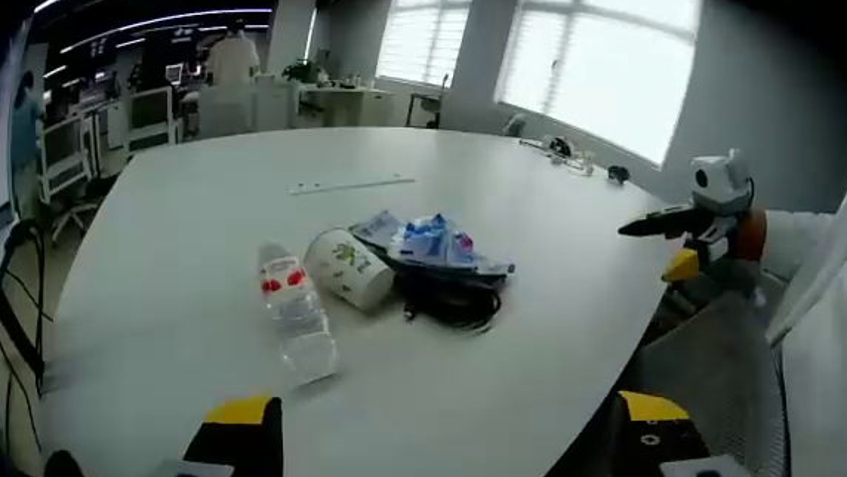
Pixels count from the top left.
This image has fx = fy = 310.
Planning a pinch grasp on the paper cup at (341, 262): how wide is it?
Approx. 5.7 centimetres.
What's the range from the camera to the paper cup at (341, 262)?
Approx. 30.3 centimetres.
